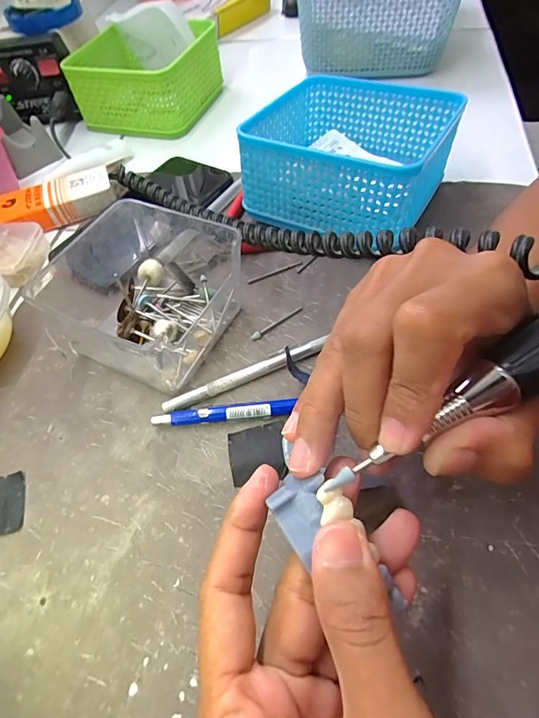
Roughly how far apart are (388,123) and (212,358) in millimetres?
251

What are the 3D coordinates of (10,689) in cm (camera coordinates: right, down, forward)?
(-11.3, 14.2, 17.7)

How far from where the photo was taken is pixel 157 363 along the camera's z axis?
0.26 m

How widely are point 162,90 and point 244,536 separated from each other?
0.41 m

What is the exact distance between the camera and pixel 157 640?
0.18 meters

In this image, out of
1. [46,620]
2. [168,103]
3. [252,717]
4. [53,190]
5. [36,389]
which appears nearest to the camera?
[252,717]

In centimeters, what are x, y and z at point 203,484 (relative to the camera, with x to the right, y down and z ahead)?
(-3.6, 6.7, 22.2)

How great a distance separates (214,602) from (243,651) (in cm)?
1.6

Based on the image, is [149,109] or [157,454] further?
[149,109]

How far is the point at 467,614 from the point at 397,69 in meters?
0.50

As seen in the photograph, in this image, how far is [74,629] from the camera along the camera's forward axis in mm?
188

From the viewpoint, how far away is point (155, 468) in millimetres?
228

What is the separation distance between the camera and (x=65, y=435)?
24.2cm

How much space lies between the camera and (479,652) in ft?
0.58

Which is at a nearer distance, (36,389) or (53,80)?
(36,389)

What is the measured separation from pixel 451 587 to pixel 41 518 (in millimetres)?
204

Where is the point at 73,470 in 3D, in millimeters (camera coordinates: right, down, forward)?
(-111, 63, 230)

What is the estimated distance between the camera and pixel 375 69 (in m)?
0.45

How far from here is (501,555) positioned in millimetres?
198

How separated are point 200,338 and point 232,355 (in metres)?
0.02

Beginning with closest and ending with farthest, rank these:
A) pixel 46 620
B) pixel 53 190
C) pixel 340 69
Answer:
pixel 46 620, pixel 53 190, pixel 340 69

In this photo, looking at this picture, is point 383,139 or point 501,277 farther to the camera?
point 383,139

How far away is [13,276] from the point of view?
1.024 feet
